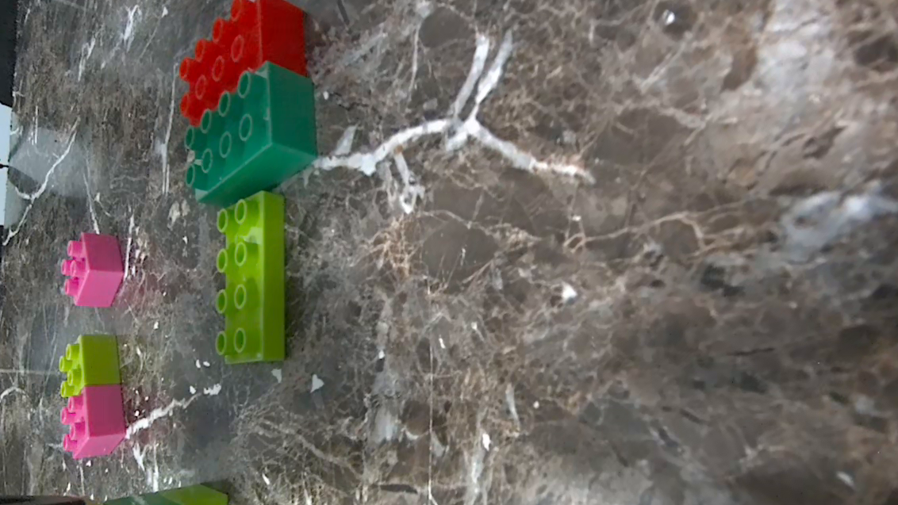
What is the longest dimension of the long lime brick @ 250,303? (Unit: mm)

62

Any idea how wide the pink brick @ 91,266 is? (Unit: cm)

3.7

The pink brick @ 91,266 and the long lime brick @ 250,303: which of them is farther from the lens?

pink brick

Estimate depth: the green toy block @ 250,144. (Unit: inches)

7.9

